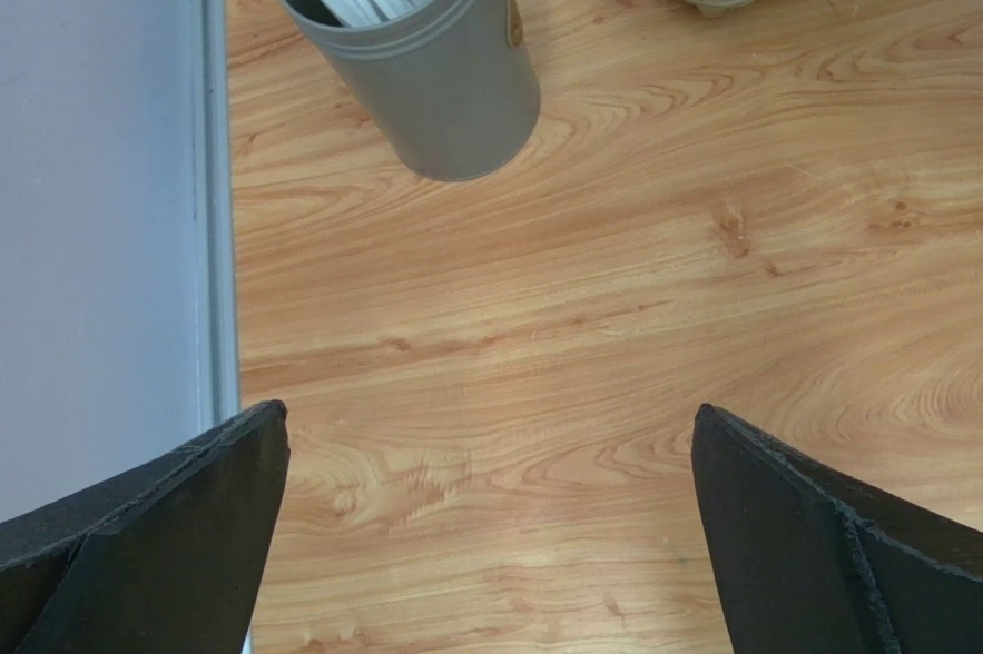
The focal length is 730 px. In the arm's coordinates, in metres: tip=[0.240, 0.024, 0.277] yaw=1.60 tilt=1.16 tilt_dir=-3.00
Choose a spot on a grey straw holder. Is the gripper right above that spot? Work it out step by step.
Grey straw holder: at (434, 67)
Spot straight below the gripper: (608, 494)
Error right in the picture ≈ -0.066 m
Error up in the picture ≈ 0.200 m
Picture right, in the arm's axes = (cos(yaw), sin(yaw)) = (cos(1.60), sin(1.60)) = (-0.029, 1.000)
Picture up, in the arm's axes = (-sin(yaw), cos(yaw)) = (-1.000, -0.029)
Move = error right × picture right + error up × picture up = -0.066 × (-0.029, 1.000) + 0.200 × (-1.000, -0.029) = (-0.198, -0.072) m
New position = tip + move = (0.240, 0.024) + (-0.198, -0.072) = (0.042, -0.048) m
Distance to move = √((-0.198)² + (-0.072)²) = 0.211 m
Lined up (within 0.02 m)? 0.211 ≥ 0.02, so no
